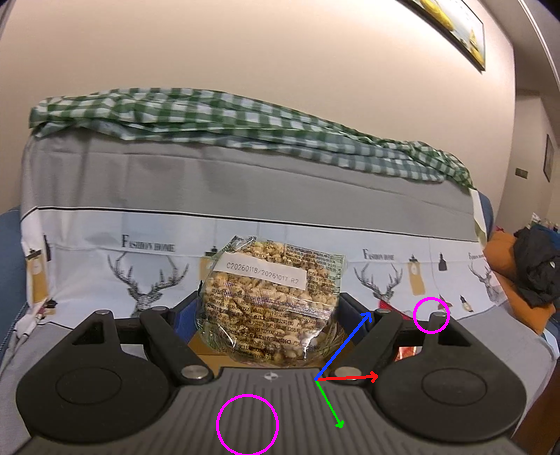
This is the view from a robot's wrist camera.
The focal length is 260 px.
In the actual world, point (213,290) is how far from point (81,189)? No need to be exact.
53 centimetres.

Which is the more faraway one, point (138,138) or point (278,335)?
Point (138,138).

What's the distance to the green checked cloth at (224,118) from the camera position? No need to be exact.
56 centimetres.

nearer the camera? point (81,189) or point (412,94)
Point (81,189).

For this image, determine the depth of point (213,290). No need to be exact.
13 centimetres.

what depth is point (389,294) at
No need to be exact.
68 centimetres.

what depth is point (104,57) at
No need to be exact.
51 centimetres.

